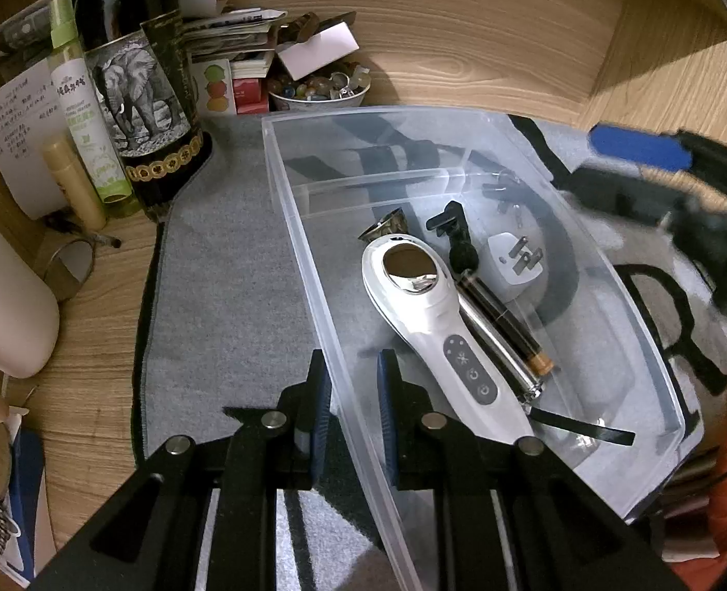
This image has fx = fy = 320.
What's the distance between the surface at [425, 217] and the surface at [225, 318] (centimeters)? Round it. Digits only.
=> 16
What's the distance between the surface at [346, 396] and the surface at [474, 453] (centimeters)? Round it. Digits only.
=> 4
What's the distance between the surface at [229, 191] and the surface at [197, 416] (centimeters)? Round it. Digits only.
=> 16
